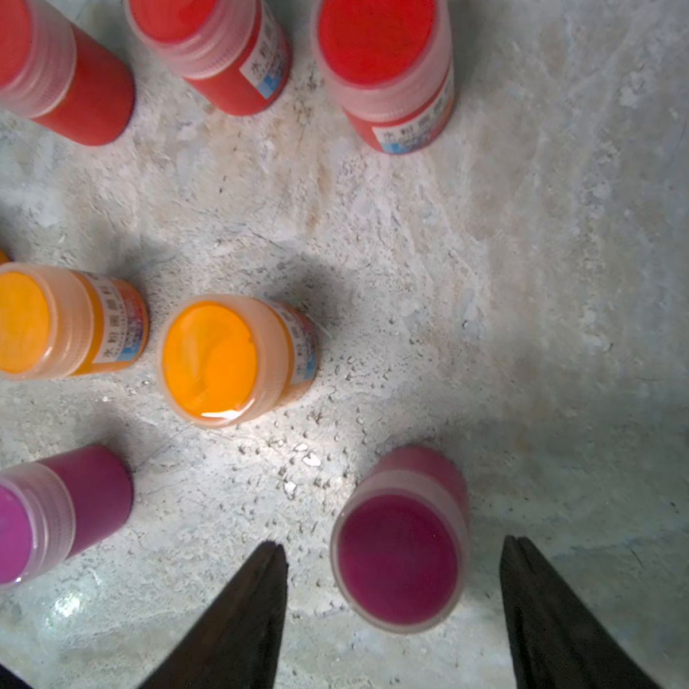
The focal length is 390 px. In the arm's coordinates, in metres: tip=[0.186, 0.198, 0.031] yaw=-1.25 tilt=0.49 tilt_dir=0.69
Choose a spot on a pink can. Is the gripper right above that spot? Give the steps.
Pink can: pixel (397, 560)
Spot straight below the gripper: (387, 560)
Offset right in the image ~ 0.004 m
Offset up in the image ~ 0.005 m
Image right, in the arm's axes = (cos(yaw), sin(yaw)) = (cos(-1.25), sin(-1.25)) = (0.315, -0.949)
Image up, in the arm's axes = (-sin(yaw), cos(yaw)) = (0.949, 0.315)
Move = offset right * image right + offset up * image up = 0.004 * (0.315, -0.949) + 0.005 * (0.949, 0.315) = (0.006, -0.002) m
Target = tip + move = (0.186, 0.198) + (0.006, -0.002) = (0.192, 0.196) m
Distance to move = sqrt(0.006**2 + (-0.002)**2) = 0.006 m
Lined up (within 0.02 m)? 0.006 < 0.02, so yes
